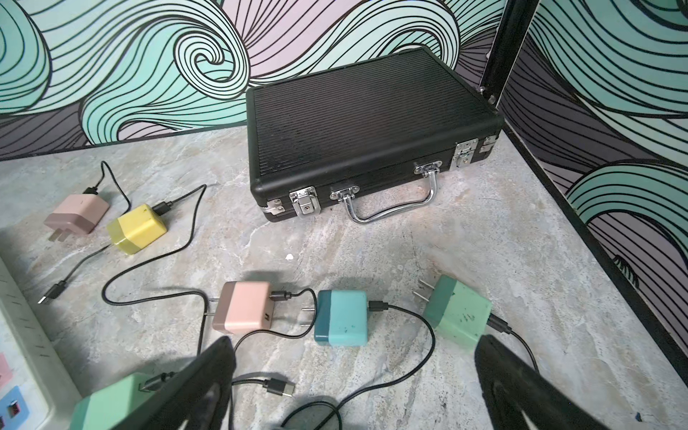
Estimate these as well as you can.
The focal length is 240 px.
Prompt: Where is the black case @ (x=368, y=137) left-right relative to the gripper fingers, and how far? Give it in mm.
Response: 19 mm right

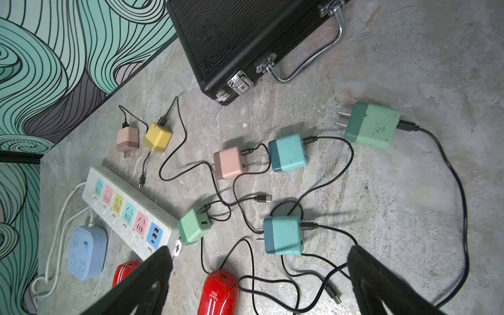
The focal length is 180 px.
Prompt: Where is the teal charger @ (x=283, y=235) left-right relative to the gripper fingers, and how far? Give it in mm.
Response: 33 mm right

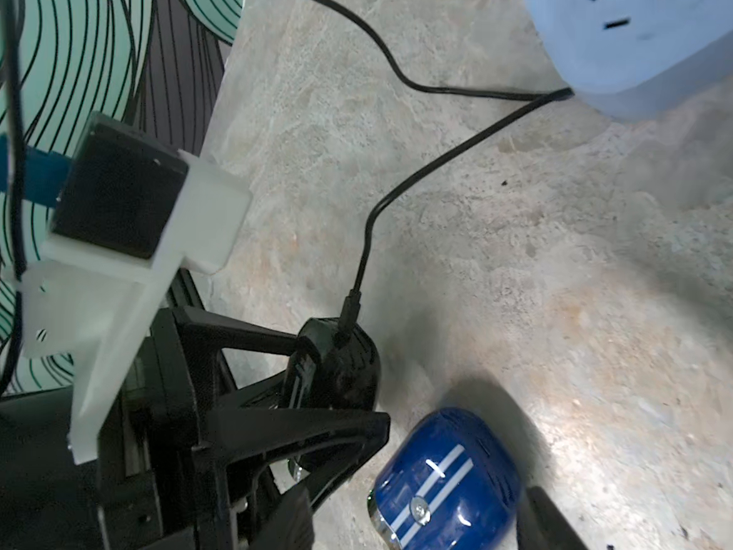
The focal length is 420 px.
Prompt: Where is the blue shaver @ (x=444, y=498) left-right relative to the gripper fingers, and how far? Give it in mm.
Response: 15 mm right

